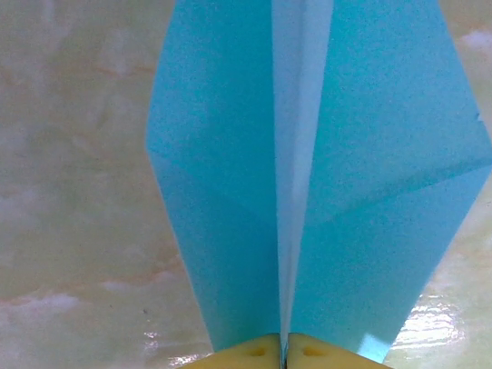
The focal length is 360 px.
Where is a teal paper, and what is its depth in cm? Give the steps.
Position in the image: (321, 156)
Edges: (158, 180), (485, 180)
Size in the image = 485 − 158 = 327 px
Real size ≈ 10.0 cm
Distance = focal length × real size / size in the image = 360 × 10.0 / 327 = 11.0 cm
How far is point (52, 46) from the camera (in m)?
0.097
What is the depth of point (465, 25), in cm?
10.4
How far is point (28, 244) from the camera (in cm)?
10.4
